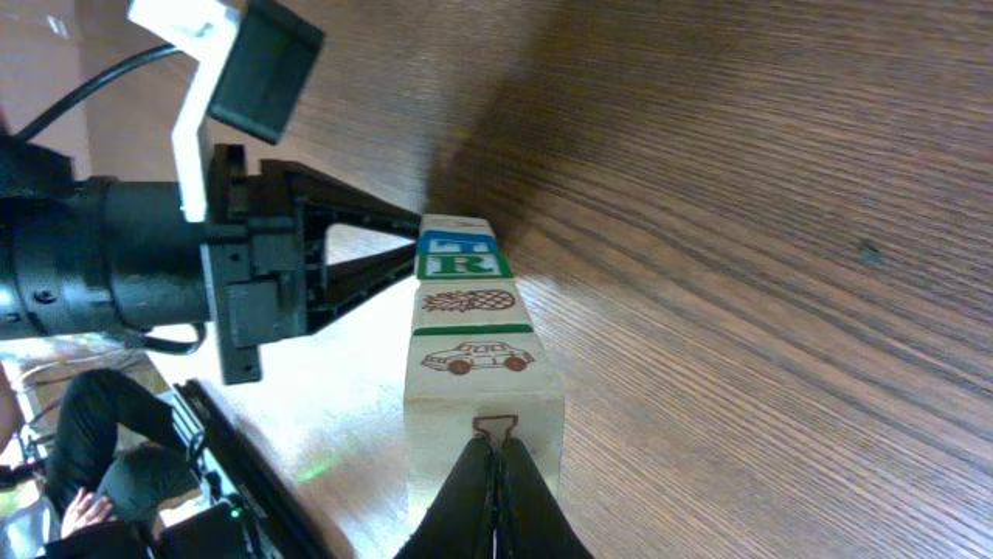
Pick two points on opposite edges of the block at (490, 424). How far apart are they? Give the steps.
Physical span ≈ 2.9 cm
Opposite edges: (406, 427), (562, 423)
Span in pixels = √((562 − 406)² + (427 − 423)²) = 156 px
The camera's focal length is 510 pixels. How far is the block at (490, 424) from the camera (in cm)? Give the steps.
Depth = focal length × physical span ÷ span in pixels = 510 × 2.9 ÷ 156 = 9.5 cm
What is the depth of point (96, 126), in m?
0.65
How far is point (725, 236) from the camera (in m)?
0.17
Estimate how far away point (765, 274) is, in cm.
16.0
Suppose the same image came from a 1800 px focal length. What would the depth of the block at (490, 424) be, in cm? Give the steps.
Depth = focal length × physical span ÷ span in pixels = 1800 × 2.9 ÷ 156 = 33.5 cm
